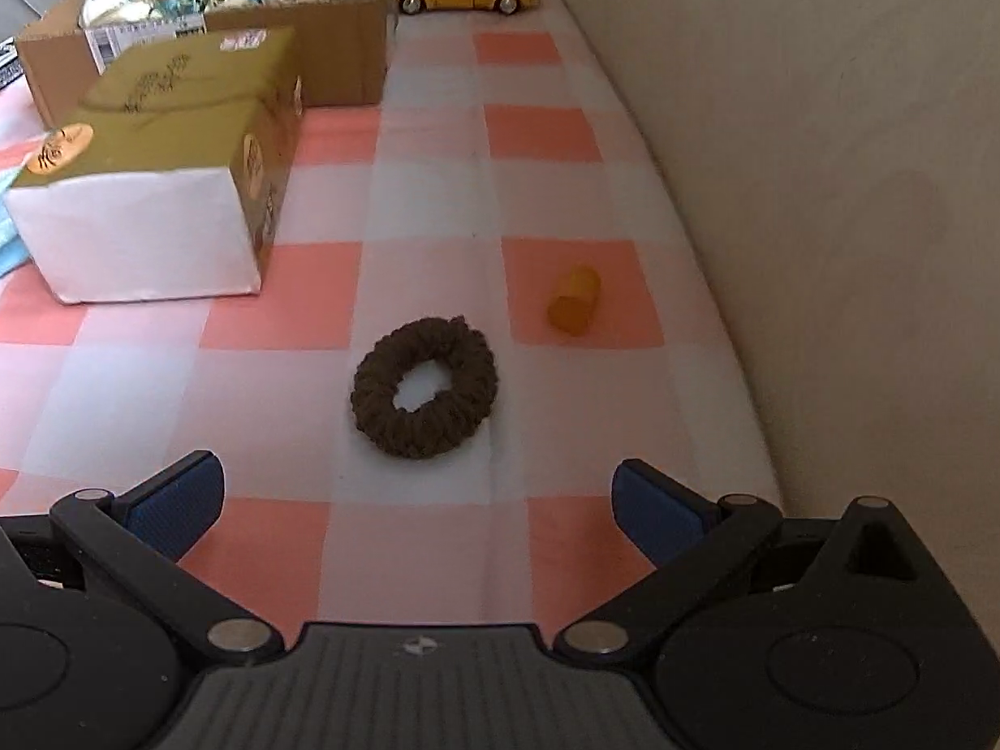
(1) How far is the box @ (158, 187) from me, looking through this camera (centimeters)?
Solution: 18.3 cm.
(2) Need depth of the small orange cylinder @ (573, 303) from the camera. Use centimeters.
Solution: 20.2 cm.
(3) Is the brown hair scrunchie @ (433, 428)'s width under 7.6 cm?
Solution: Yes.
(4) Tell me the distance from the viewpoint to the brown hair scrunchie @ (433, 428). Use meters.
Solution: 0.166 m.
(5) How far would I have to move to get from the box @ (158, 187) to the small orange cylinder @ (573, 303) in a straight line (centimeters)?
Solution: 14.4 cm.
